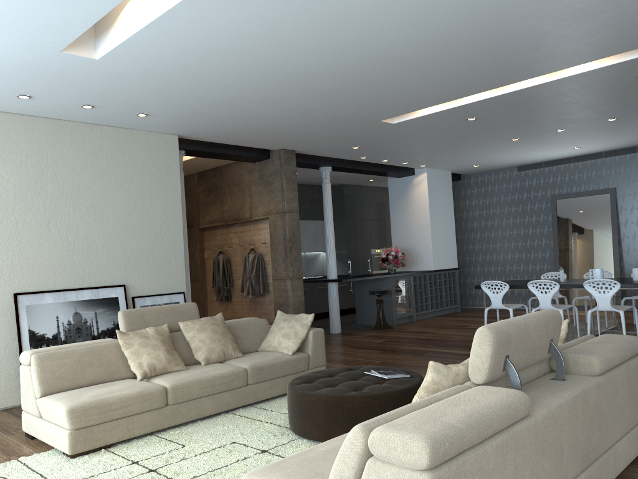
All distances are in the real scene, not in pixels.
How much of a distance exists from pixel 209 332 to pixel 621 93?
536 centimetres

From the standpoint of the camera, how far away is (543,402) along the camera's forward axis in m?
2.45

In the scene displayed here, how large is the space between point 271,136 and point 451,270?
224 inches

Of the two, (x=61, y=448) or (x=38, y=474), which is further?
(x=61, y=448)

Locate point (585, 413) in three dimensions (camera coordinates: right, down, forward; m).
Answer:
(1.27, 0.83, 2.64)

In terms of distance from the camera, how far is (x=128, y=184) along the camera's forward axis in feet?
21.6

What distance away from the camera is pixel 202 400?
4.55 meters

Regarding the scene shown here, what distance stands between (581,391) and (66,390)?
12.0 ft

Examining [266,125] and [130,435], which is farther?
[266,125]

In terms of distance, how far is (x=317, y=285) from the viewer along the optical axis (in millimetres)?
11880

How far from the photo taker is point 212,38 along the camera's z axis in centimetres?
416

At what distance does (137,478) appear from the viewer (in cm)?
337

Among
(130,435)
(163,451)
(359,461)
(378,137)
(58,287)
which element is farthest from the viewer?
(378,137)

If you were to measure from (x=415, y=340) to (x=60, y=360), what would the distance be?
5190 millimetres

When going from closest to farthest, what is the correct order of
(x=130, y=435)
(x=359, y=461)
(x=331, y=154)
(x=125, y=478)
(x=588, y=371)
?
(x=359, y=461) → (x=588, y=371) → (x=125, y=478) → (x=130, y=435) → (x=331, y=154)

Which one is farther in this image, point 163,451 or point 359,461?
point 163,451

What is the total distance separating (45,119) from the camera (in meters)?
5.96

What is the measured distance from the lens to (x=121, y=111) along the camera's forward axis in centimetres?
590

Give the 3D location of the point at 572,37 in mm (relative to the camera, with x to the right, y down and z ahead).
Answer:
(2110, -1680, 4604)

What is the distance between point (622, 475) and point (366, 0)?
326 centimetres

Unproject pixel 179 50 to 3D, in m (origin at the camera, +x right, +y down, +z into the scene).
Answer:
(-1.10, -1.49, 4.35)

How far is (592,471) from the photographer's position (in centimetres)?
266

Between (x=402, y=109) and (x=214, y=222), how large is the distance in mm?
4365
